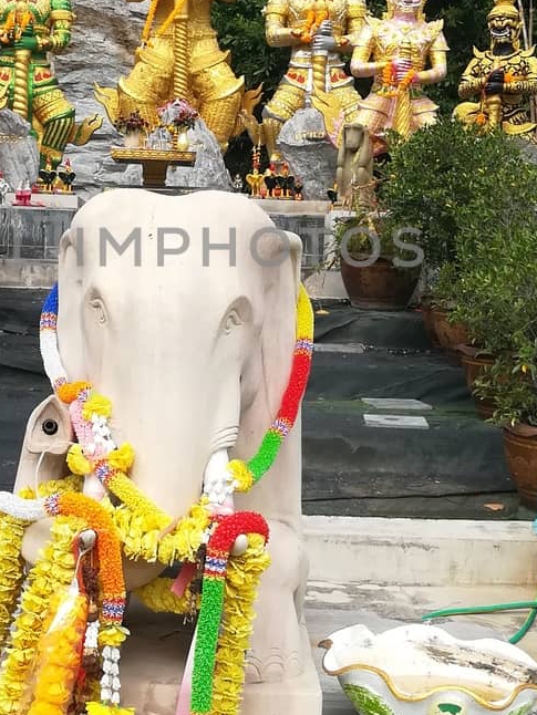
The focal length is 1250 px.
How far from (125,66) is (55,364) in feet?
54.0

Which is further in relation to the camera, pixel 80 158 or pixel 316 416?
pixel 80 158

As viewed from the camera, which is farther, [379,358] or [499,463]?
[379,358]

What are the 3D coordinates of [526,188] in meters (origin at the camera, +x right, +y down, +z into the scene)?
(1.49, -0.99, 7.30)

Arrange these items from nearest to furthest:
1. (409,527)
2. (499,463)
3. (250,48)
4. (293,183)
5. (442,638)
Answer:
(442,638)
(409,527)
(499,463)
(293,183)
(250,48)

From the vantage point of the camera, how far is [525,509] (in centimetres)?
534

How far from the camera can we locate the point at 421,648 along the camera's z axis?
98.5 inches

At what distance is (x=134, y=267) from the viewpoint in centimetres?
218

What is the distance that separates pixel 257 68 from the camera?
16766 mm

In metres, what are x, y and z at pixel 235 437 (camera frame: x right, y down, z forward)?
(-0.06, 0.14, 2.20)

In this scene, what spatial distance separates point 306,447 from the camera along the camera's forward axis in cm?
558

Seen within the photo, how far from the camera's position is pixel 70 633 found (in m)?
2.04

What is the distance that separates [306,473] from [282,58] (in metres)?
12.0

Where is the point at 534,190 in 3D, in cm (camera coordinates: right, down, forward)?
(154, -98, 735)

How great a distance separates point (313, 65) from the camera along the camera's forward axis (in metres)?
11.8

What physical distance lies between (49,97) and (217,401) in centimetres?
939

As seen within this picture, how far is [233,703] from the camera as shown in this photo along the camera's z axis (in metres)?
2.14

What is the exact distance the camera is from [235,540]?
2098 millimetres

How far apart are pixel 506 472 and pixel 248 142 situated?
10.4 m

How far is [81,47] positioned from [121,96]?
25.0ft

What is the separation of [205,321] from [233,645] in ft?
1.78

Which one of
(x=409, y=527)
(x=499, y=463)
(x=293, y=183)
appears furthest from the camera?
(x=293, y=183)

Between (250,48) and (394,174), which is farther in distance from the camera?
(250,48)
